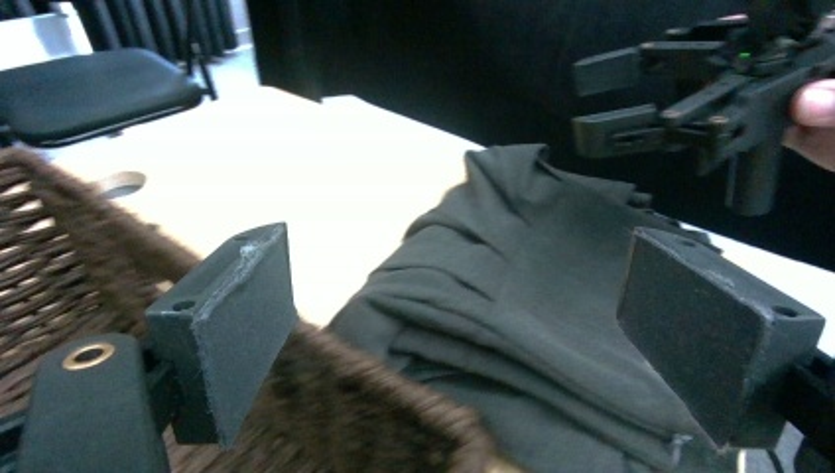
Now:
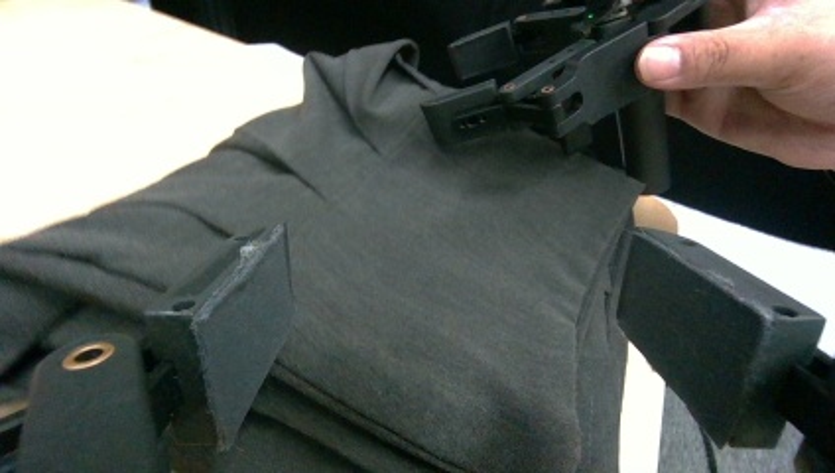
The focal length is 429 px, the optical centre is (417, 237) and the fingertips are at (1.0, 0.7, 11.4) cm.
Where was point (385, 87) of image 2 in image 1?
[532, 180]
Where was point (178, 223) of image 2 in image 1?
[442, 279]
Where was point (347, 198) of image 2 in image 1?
[520, 259]
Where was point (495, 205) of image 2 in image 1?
[618, 265]
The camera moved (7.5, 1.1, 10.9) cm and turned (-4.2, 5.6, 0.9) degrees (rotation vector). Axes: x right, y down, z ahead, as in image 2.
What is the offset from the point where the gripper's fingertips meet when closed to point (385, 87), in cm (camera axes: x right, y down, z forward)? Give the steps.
Same point in image 1: (532, 180)
Lens distortion: small
Without the rotation = (532, 180) rotated by (4.2, -5.6, -0.9) degrees = (488, 148)
Shift in x = 488 - 385 = 103 px
Pixels from centre = 488 - 417 = 71 px
Depth = (focal length · move right - pixels from centre · move ahead) / shift = (429 · 7.5 - 71 · 10.9) / 103 = (3217.5 - 773.9) / 103 = 2443.6 / 103 = 23.7 cm
Right of the camera = (x - centre x) · depth / focal length = (385 - 417) · 23.7 / 429 = -1.8 cm
Down from the camera = (y - centre y) · depth / focal length = (87 - 237) · 23.7 / 429 = -8.3 cm
From the fingertips = (right, down, depth) - fingertips = (-1.8, -8.3, 23.7) - (1.0, 0.7, 11.4) = (-2.8, -9.0, 12.3) cm
Between the fingers? no
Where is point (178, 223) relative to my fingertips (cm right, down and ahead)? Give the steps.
Same point in image 1: (442, 279)
Lens distortion: small
Without the rotation = (442, 279) rotated by (4.2, -5.6, -0.9) degrees = (400, 247)
Shift in x = 400 - 178 = 222 px
Pixels from centre = 400 - 417 = -17 px
Depth = (focal length · move right - pixels from centre · move ahead) / shift = (429 · 7.5 - (-17) · 10.9) / 222 = (3217.5 - (-185.3)) / 222 = 3402.8 / 222 = 15.3 cm
Right of the camera = (x - centre x) · depth / focal length = (178 - 417) · 15.3 / 429 = -8.5 cm
Down from the camera = (y - centre y) · depth / focal length = (223 - 237) · 15.3 / 429 = -0.5 cm
From the fingertips = (right, down, depth) - fingertips = (-8.5, -0.5, 15.3) - (1.0, 0.7, 11.4) = (-9.5, -1.2, 3.9) cm
Between the fingers? no
